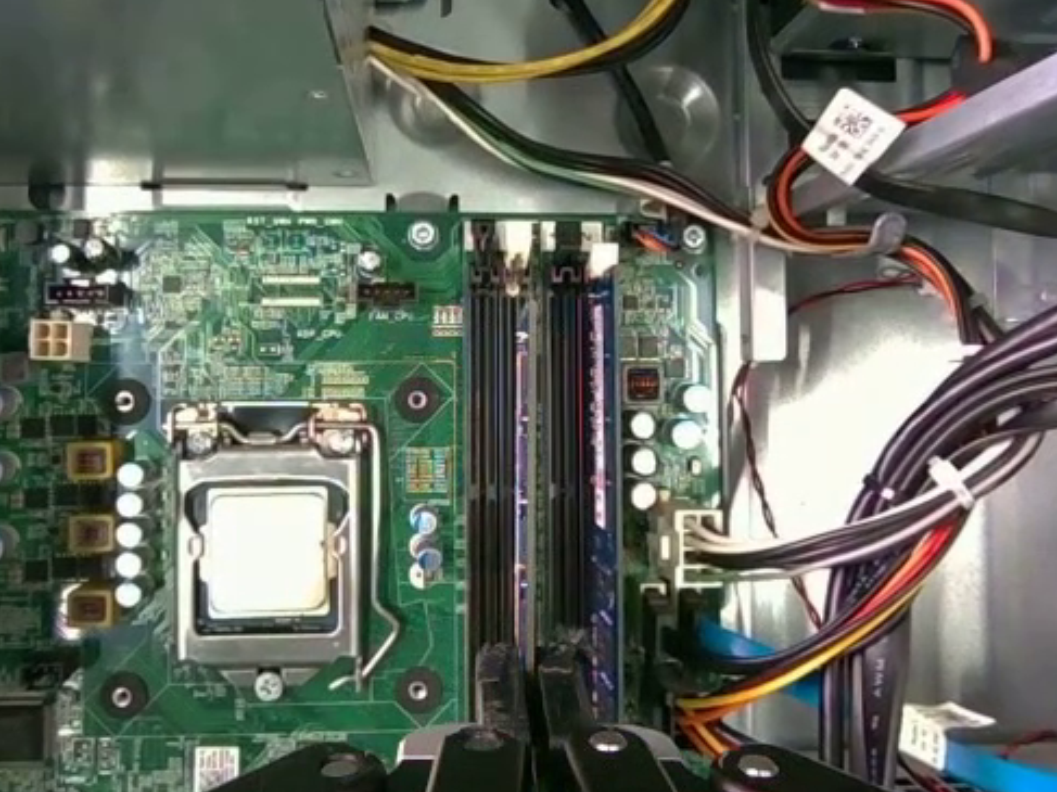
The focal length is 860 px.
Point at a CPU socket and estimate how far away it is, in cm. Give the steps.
Pixel: (278, 491)
Edges: (273, 404), (273, 669)
Apparent size = 669 - 404 = 265 px
Real size: about 6.7 cm
Depth = focal length * real size / apparent size = 860 * 6.7 / 265 = 21.7 cm
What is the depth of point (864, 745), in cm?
17.8
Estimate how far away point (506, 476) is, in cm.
22.3
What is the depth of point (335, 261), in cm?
22.8
